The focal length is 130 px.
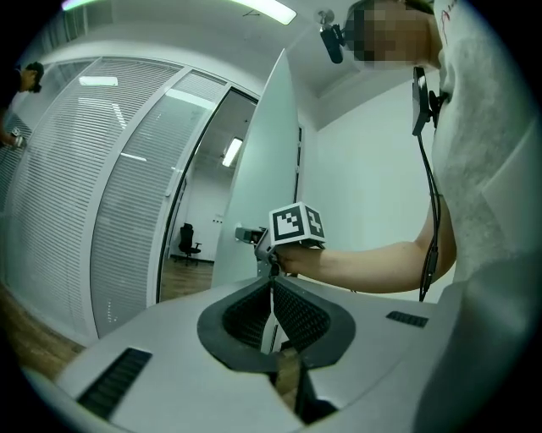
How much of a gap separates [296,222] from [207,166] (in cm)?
451.4

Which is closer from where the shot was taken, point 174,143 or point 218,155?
point 174,143

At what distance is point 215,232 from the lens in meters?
3.798

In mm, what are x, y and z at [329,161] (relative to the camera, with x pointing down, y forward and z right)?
(-527, 1150, 581)

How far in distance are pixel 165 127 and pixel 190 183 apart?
11.485ft

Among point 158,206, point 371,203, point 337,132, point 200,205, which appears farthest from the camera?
point 200,205

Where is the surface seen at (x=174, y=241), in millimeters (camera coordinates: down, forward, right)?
(753, 3077, -2747)

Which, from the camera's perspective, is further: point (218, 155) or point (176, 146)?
point (218, 155)

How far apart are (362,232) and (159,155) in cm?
137.5

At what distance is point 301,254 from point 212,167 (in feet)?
14.826

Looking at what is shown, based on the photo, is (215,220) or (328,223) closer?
(328,223)

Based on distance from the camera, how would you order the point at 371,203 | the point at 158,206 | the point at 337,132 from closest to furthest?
the point at 158,206, the point at 371,203, the point at 337,132

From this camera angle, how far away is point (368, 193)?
2.645 feet

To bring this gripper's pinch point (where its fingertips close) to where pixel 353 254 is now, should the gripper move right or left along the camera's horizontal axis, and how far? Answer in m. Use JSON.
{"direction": "right", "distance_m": 0.135}

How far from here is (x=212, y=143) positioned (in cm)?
317.2

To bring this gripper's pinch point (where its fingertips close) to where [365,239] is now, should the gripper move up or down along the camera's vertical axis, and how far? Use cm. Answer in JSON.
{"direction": "down", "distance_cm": 11.7}

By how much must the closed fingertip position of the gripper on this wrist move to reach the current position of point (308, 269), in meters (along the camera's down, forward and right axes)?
(0.041, 0.097, 0.057)

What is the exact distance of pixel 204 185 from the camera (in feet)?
12.327

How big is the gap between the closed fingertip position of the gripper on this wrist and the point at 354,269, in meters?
0.152

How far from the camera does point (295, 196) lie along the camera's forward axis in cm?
105.5

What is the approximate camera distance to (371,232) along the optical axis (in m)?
0.734

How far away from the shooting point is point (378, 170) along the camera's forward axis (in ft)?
2.532

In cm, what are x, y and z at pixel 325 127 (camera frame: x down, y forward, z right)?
(-106.1, 129.6, 65.6)

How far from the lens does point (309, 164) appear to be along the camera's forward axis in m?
1.181

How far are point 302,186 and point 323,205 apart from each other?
0.255 meters

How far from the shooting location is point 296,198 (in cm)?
104.3

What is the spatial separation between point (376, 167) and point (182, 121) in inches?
55.71
